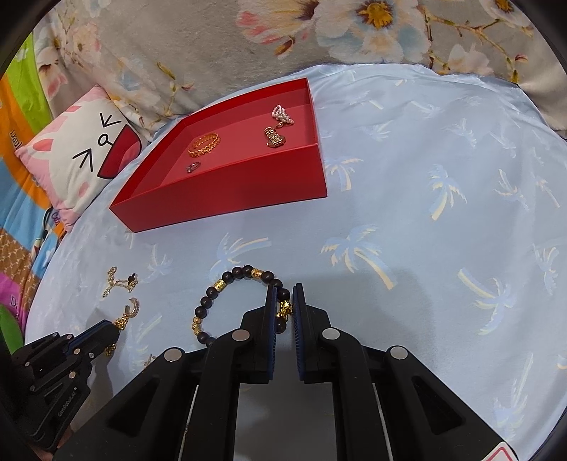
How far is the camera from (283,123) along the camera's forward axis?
28.5cm

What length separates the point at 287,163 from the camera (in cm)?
15.0

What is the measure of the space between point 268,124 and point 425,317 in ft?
1.03

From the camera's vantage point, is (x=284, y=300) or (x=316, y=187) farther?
(x=316, y=187)

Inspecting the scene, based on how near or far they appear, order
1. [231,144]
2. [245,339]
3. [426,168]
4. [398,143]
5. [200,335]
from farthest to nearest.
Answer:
[231,144] > [398,143] > [426,168] > [200,335] > [245,339]

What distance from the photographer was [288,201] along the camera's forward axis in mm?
182

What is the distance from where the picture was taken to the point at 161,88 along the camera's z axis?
409mm

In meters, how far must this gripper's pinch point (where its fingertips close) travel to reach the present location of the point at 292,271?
0.02

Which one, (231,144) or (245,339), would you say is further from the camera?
(231,144)

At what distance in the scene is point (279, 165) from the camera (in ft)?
0.50

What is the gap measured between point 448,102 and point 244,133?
317 millimetres

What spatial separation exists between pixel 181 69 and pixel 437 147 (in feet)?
1.78

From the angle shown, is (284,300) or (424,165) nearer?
(284,300)

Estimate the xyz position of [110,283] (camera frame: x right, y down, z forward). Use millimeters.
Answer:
(-201, 51, 189)

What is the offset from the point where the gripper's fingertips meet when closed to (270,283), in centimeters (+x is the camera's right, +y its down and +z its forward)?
(-1.0, -0.8, 0.8)

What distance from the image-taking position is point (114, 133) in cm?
43.3

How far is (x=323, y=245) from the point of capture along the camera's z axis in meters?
0.15

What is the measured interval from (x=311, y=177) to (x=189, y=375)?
0.482 ft

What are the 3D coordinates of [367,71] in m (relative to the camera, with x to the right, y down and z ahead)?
(0.146, -0.296, 0.283)

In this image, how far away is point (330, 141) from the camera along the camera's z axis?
0.23 m

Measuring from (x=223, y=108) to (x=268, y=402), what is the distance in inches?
15.97

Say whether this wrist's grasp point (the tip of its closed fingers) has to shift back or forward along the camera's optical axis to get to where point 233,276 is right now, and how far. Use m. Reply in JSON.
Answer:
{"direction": "forward", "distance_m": 0.020}

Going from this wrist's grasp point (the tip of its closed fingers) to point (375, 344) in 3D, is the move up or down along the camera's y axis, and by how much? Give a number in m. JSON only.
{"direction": "down", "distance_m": 0.019}

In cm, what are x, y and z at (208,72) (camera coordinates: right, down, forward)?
(-17.8, -38.6, 37.9)

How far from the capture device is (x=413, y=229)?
13.3cm

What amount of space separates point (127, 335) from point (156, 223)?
0.409ft

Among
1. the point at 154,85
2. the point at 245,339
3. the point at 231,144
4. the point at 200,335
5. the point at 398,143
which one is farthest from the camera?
the point at 154,85
